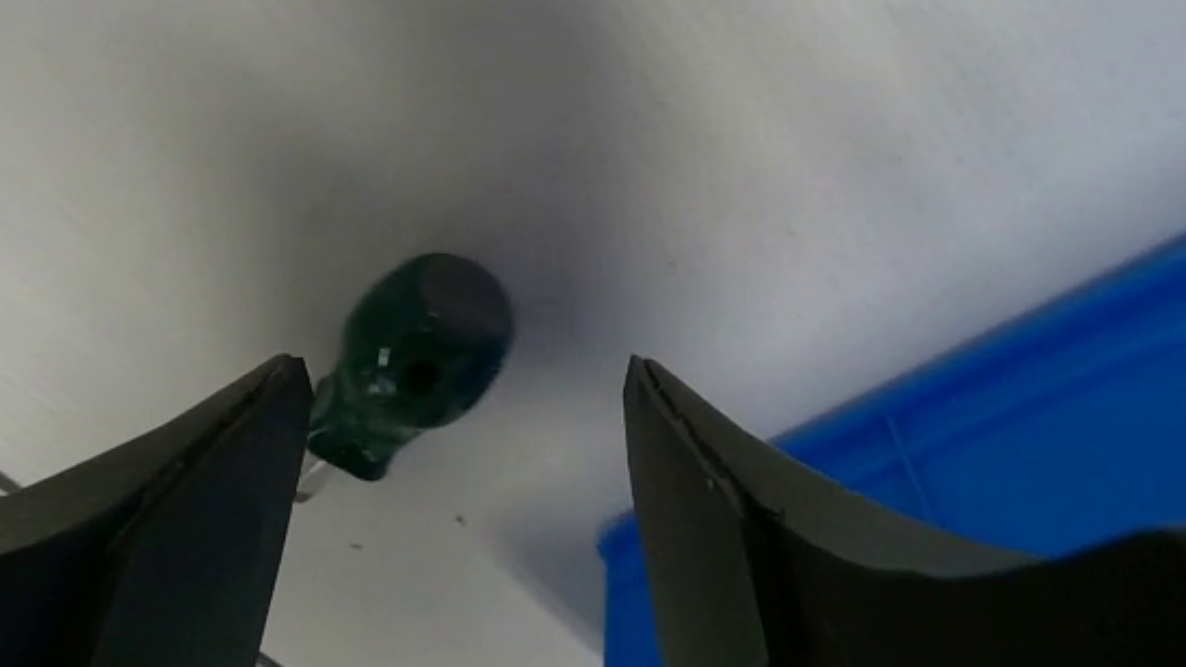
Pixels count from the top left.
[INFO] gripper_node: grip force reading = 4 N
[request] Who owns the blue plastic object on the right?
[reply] Can't tell from the photo.
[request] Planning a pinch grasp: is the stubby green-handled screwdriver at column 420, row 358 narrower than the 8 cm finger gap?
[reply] yes
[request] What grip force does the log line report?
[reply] 4 N
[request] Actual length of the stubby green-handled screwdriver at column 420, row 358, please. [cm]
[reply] 6.0
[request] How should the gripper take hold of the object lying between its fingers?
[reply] Close the fingers gently on both sides of its rounded body, as the smooth surface may slip.
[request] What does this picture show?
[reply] A dark green, bulb-shaped handle lies on a pale surface between two dark gripper fingers, with a blue plastic bin or tray at the lower right.
